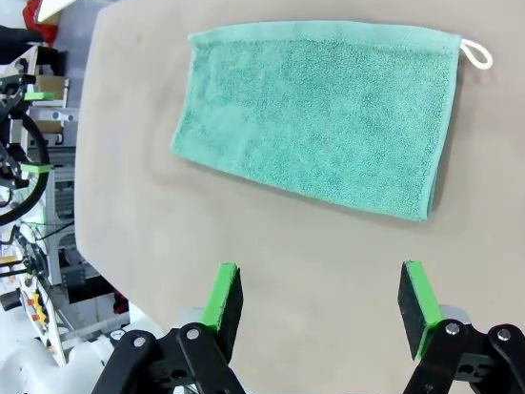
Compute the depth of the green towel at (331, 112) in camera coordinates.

34.4 centimetres.

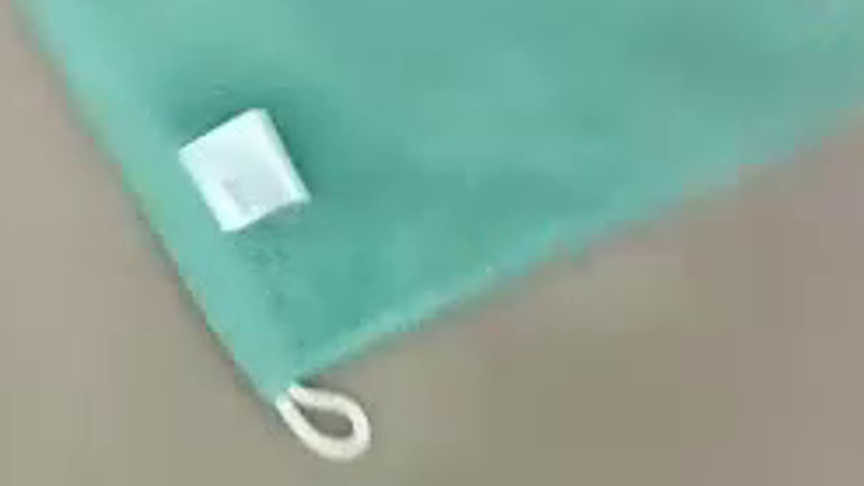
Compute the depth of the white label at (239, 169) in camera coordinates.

39.1 centimetres.

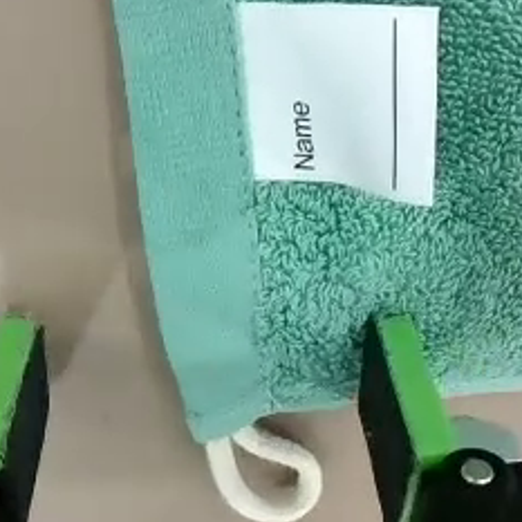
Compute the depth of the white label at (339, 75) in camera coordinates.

12.6 centimetres.

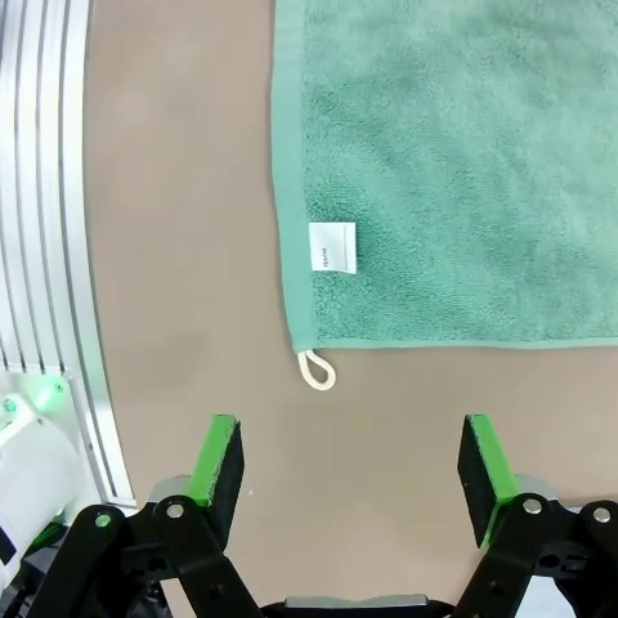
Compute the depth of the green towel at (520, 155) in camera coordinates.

27.0 centimetres.

